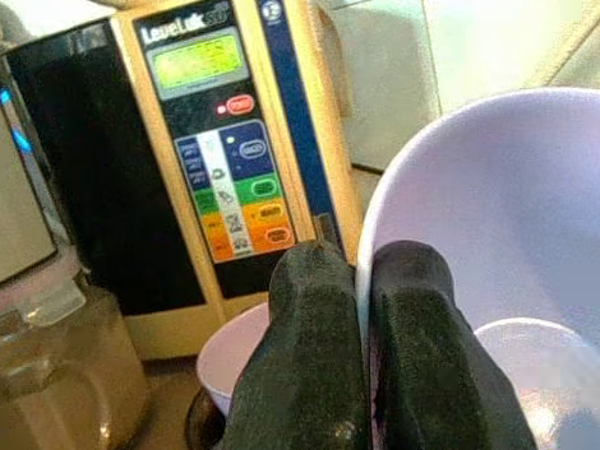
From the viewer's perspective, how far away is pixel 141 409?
369 millimetres

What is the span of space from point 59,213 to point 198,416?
204 mm

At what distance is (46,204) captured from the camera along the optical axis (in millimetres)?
416

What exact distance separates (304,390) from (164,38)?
1.147 ft

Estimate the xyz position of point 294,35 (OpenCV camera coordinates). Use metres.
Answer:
(-0.004, -0.130, 0.355)

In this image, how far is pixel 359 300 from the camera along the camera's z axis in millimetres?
90

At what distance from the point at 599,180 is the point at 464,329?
10.9cm

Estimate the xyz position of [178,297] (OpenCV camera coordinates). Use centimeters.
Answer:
(-9.9, 6.0, 41.8)

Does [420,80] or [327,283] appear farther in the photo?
[420,80]

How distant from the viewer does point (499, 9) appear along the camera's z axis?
486 mm

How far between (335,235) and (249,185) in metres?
0.075

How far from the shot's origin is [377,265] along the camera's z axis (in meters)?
0.095

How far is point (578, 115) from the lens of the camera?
141 millimetres

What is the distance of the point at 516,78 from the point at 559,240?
398 millimetres

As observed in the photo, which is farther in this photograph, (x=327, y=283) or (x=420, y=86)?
(x=420, y=86)

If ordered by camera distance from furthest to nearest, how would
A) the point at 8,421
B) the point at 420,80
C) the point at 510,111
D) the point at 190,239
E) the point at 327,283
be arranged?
the point at 420,80, the point at 190,239, the point at 8,421, the point at 510,111, the point at 327,283

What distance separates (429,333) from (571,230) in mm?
112

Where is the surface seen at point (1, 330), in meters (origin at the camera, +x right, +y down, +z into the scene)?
(-0.171, 0.061, 0.296)

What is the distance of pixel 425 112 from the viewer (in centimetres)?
52.2

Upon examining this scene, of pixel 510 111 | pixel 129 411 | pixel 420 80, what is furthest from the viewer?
pixel 420 80

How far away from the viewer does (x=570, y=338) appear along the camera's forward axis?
0.162 metres

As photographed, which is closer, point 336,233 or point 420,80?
point 336,233

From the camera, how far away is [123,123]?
1.259 ft
